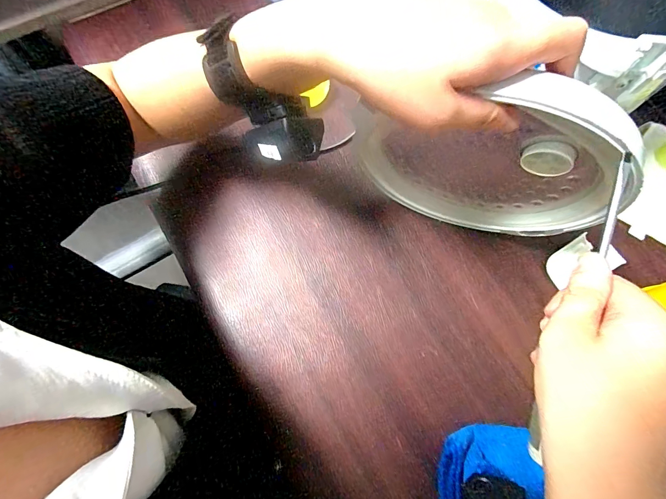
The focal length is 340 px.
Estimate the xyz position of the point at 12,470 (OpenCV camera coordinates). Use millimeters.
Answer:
(-134, 92, 141)

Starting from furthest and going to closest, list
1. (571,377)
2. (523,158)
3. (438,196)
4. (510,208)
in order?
(438,196) > (510,208) > (523,158) > (571,377)

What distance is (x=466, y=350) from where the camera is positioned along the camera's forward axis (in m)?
0.341

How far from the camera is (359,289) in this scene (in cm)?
35.8

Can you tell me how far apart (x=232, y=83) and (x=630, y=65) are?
26.3cm

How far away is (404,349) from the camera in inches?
13.48

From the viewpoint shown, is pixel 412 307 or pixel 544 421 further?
pixel 412 307

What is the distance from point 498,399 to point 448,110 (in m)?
0.285

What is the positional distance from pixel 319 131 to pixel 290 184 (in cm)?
14.9

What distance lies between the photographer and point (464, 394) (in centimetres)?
33.0

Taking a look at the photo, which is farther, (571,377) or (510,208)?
(510,208)

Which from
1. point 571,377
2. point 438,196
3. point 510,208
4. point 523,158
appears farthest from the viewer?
point 438,196

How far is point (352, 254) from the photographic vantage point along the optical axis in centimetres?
37.0

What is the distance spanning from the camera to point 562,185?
0.260 meters

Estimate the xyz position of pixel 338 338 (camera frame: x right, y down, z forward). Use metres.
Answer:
(0.006, 0.091, 0.343)

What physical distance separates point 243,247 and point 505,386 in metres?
0.301

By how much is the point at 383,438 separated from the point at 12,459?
0.906 feet

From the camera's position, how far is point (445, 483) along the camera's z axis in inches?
11.13

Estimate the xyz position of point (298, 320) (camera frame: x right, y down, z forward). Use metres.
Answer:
(-0.035, 0.073, 0.346)

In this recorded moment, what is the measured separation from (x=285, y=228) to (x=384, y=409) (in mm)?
213

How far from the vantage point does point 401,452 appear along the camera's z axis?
0.320 metres

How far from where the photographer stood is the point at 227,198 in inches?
14.84

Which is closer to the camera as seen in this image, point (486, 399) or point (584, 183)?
point (584, 183)
